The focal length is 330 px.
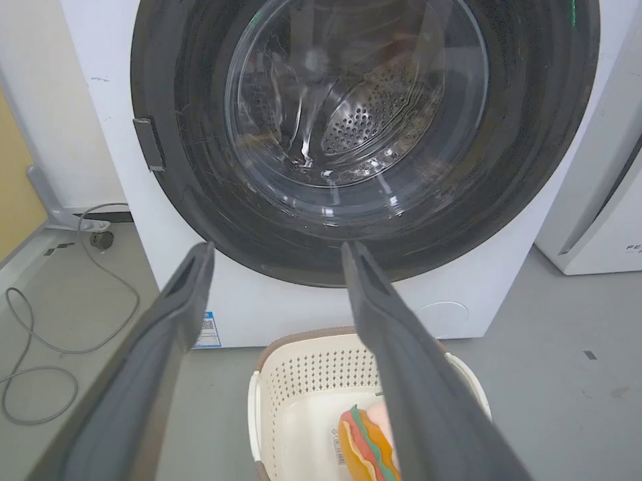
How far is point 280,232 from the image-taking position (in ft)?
1.45

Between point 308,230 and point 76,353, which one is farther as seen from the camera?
point 76,353

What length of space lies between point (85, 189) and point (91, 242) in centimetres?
17.6

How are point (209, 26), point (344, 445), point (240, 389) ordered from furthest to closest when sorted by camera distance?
point (240, 389)
point (344, 445)
point (209, 26)

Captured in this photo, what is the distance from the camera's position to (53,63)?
0.71 meters

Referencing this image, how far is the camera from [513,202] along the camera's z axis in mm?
427

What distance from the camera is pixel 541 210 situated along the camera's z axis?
19.63 inches

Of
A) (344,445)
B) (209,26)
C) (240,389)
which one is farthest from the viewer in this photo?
(240,389)

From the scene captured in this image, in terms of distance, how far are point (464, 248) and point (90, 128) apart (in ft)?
3.16

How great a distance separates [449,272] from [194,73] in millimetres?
472

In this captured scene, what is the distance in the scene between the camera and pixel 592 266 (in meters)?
0.84

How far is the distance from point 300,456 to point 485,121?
1.777 feet

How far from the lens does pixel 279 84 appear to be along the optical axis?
383 mm

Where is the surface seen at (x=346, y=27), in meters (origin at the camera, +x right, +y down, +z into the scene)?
(0.026, -0.231, 0.349)

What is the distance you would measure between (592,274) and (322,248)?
2.606 ft

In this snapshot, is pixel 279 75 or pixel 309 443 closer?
pixel 279 75

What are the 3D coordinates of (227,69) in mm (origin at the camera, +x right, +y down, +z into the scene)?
(-105, -192, 348)

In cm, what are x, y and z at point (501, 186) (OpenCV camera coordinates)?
(21.7, -6.7, 41.8)

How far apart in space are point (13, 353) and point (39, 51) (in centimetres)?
72.1

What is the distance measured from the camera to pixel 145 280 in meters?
0.81

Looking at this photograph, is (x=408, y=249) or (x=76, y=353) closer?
(x=408, y=249)

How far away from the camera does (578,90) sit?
13.63 inches

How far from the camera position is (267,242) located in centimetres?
44.2
